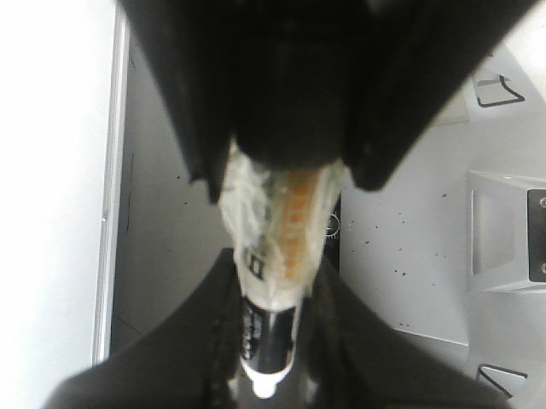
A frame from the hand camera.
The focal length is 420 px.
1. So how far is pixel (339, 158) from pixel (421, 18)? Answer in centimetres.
They're about 3.0cm apart.
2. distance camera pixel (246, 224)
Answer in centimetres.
8.5cm or so.
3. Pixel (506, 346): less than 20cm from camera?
No.
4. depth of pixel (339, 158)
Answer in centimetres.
Somewhere near 6.9cm.
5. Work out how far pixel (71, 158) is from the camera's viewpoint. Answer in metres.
0.347m or so.
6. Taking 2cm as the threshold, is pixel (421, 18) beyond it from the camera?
Yes.
